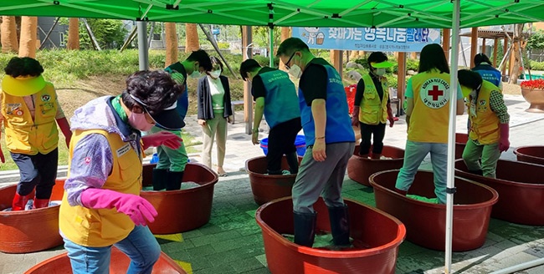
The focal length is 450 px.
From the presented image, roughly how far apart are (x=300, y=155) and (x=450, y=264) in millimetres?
3229

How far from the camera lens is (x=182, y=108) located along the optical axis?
4.29 m

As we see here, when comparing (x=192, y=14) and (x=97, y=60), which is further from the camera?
(x=97, y=60)

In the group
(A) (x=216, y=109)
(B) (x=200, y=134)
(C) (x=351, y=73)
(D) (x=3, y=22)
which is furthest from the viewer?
(C) (x=351, y=73)

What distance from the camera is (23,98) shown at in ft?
11.7

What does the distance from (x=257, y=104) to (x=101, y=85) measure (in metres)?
10.1

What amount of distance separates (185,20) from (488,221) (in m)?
3.84

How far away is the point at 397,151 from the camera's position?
6230 millimetres

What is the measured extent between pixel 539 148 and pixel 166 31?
10503 millimetres

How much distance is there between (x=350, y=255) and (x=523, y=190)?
7.67 feet

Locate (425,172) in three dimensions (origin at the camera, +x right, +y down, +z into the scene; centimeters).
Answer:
(167, 39, 491)

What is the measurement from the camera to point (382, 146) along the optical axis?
5945 mm

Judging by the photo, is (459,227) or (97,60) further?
(97,60)

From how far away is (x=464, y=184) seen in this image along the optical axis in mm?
4359

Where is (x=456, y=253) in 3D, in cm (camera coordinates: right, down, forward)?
(150, 95, 366)

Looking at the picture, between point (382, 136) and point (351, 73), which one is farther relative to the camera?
point (351, 73)

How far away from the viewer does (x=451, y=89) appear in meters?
3.14

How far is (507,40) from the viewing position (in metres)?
21.1

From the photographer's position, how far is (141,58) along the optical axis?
563 centimetres

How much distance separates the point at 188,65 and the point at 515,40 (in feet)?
62.6

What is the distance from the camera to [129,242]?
2.25 meters

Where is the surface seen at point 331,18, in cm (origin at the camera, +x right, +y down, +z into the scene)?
(75, -148, 562)

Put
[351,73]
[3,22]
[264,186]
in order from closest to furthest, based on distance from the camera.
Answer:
1. [264,186]
2. [3,22]
3. [351,73]
